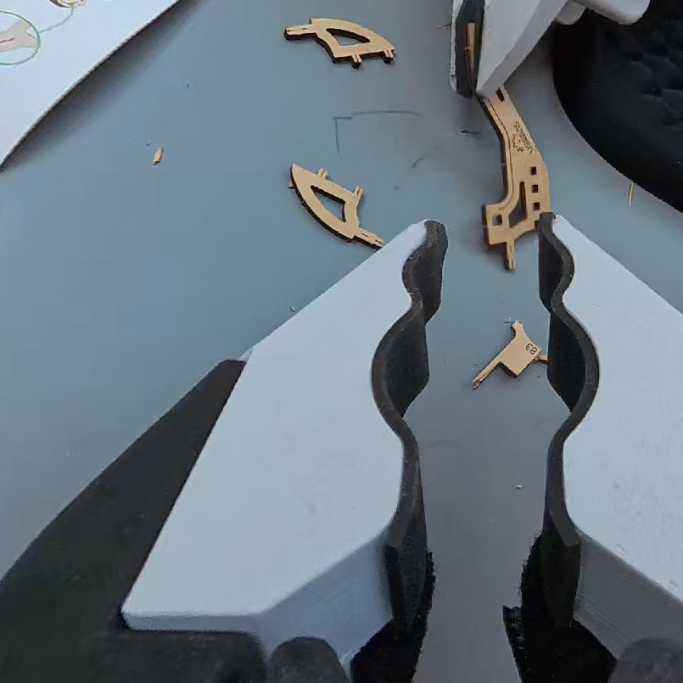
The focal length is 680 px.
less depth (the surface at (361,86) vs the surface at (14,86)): The surface at (14,86)
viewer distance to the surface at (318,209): 20.9 centimetres
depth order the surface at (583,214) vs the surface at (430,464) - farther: The surface at (583,214)
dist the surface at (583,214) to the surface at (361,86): 9.1 centimetres
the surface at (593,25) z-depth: 23.7 centimetres
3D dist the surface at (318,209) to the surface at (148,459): 13.3 centimetres
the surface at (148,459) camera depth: 8.9 centimetres
